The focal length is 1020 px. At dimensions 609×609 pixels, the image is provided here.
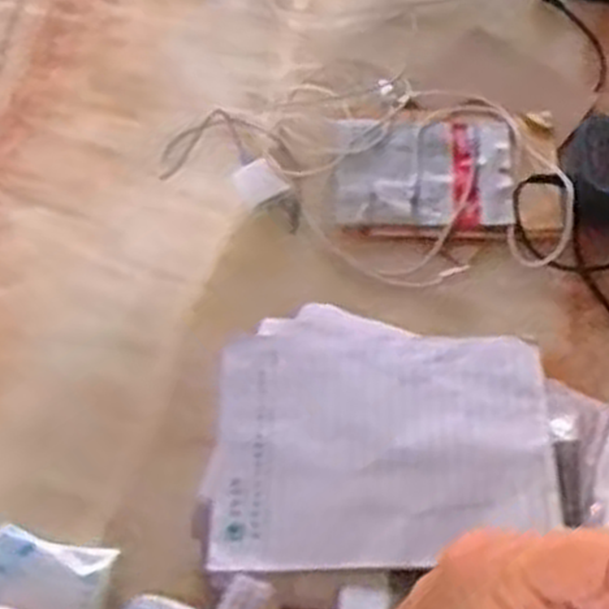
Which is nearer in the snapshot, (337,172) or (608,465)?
(608,465)

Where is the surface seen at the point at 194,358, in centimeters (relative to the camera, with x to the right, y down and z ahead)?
(-9.1, 4.4, 89.1)

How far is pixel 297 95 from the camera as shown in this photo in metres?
0.984

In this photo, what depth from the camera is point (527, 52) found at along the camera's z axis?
1.012 m

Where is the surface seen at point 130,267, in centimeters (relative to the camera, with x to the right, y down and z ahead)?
(-15.3, -3.5, 93.8)

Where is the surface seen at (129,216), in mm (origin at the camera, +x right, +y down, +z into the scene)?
(-158, -82, 951)

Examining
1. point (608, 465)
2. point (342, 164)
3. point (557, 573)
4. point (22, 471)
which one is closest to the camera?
point (557, 573)

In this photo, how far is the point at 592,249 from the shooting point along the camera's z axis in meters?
0.906

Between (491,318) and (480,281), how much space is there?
34 millimetres

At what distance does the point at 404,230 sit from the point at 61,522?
0.371m

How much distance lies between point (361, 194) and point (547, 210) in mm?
172

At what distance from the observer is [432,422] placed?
80.6cm

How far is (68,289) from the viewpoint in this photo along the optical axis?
0.934 meters

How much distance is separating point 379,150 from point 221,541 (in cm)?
38.5

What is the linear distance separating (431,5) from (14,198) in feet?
1.501

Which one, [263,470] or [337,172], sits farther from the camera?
[337,172]

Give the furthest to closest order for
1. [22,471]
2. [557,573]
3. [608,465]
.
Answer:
[22,471], [608,465], [557,573]

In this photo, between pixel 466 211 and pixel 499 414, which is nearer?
pixel 499 414

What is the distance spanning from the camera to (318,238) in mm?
924

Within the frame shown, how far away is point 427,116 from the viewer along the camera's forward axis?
3.199ft

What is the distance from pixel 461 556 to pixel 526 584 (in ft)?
0.066

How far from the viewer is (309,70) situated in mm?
1003

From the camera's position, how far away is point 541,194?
3.025 feet
